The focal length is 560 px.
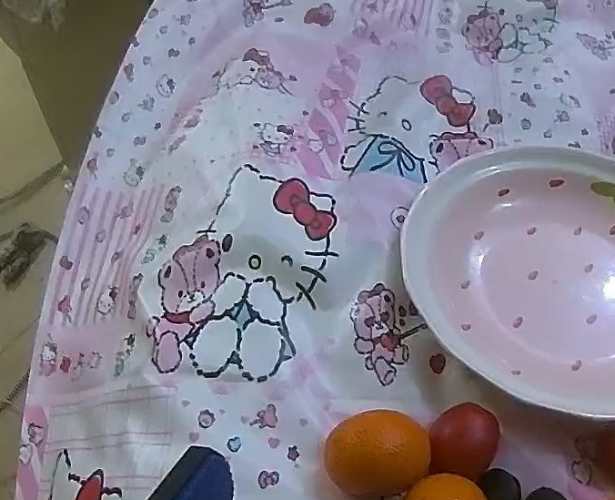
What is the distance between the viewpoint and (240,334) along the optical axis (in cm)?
28.3

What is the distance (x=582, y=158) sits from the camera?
1.112 ft

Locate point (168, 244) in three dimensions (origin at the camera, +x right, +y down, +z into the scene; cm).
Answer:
(-8.5, -0.4, 33.5)

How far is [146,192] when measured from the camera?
1.272ft

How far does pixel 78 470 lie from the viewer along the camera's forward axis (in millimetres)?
266

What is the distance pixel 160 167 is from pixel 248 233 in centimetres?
12.0

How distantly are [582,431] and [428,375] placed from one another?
82mm

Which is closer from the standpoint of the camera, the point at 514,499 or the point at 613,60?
the point at 514,499

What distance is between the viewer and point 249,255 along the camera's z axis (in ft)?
1.023

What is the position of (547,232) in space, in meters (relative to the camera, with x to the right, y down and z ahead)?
(0.149, -0.012, 0.329)

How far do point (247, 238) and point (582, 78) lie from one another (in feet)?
1.003

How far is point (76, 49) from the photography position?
0.772m

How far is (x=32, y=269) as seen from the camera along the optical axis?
106.8 centimetres

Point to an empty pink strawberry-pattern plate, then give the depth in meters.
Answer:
(569, 284), 0.300 meters

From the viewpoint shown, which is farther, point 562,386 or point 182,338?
point 182,338

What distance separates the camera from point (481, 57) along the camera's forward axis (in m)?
0.460

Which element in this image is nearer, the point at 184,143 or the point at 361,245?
the point at 361,245

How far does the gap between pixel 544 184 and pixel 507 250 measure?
0.196ft
